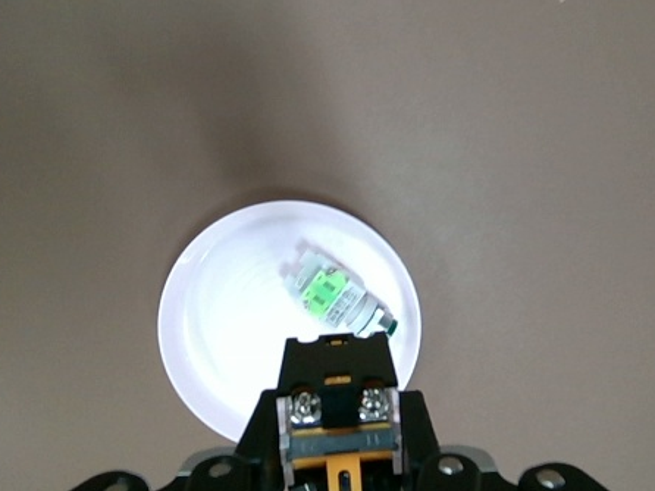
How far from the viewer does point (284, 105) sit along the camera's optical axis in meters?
0.39

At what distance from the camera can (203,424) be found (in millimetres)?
440

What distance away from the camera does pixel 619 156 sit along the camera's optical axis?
15.36 inches

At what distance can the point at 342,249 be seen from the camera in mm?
404

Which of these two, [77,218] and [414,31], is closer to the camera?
[414,31]

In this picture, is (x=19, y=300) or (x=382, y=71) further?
(x=19, y=300)

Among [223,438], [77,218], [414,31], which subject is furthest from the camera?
[223,438]

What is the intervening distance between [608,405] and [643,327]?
0.07m

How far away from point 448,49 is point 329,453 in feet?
1.06

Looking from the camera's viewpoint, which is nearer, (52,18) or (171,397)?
(52,18)

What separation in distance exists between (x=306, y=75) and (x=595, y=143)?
0.21m

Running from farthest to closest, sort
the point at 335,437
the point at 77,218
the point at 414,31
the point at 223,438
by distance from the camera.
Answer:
the point at 223,438 > the point at 77,218 > the point at 414,31 > the point at 335,437

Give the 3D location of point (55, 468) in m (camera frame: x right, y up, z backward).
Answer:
(-0.201, -0.164, -0.449)

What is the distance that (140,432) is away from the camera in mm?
442

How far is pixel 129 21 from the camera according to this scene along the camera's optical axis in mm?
386

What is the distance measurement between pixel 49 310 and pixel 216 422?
144 mm

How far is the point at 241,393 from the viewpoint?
43.1 centimetres

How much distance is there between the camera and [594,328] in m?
0.41

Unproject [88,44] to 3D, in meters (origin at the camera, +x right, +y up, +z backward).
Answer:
(-0.160, 0.136, -0.390)

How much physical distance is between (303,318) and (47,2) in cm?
27.5

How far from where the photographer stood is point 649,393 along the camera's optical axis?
423mm

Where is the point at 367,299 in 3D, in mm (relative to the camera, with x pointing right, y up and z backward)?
(28, -36, -394)

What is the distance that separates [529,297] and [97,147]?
326 millimetres
